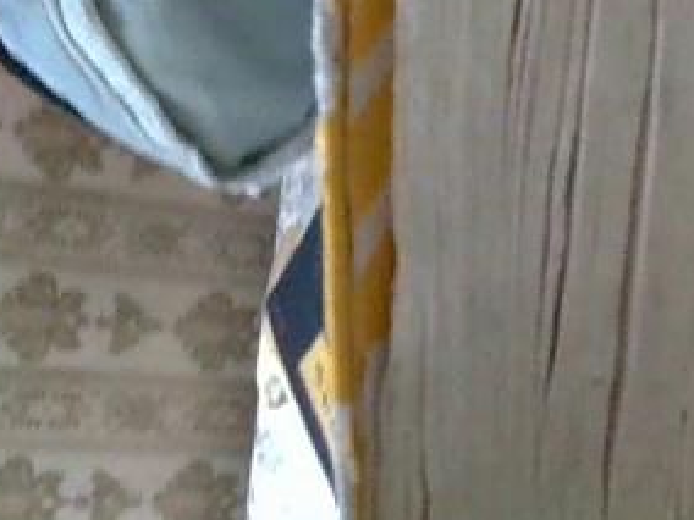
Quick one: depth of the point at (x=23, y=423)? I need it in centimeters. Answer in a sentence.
The point at (x=23, y=423) is at a depth of 77.6 cm.
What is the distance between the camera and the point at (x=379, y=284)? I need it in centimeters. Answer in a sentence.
Relative to the camera, the point at (x=379, y=284) sits at a depth of 5.3 cm.
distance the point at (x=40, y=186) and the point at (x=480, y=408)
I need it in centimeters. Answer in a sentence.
Taking depth into account, the point at (x=40, y=186) and the point at (x=480, y=408) are 77.1 cm apart.
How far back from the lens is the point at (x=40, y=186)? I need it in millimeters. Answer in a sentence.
The camera sees the point at (x=40, y=186) at a depth of 783 mm.
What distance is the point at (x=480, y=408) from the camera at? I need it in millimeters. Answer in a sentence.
The point at (x=480, y=408) sits 53 mm from the camera.
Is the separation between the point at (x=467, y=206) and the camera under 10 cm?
Yes.
